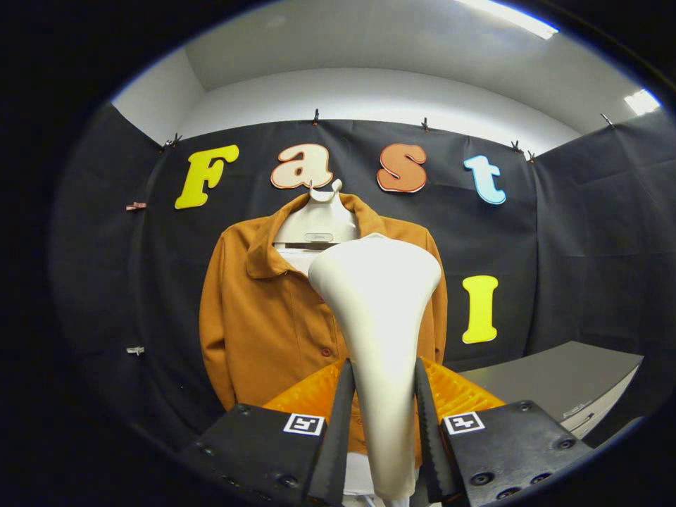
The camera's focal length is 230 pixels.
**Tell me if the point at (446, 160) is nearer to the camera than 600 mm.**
No

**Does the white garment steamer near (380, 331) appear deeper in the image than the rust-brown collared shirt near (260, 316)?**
No

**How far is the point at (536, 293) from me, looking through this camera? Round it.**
76 cm

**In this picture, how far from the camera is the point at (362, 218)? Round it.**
36 cm

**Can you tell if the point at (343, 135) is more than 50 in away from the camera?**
No

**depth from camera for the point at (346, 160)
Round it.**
83 cm

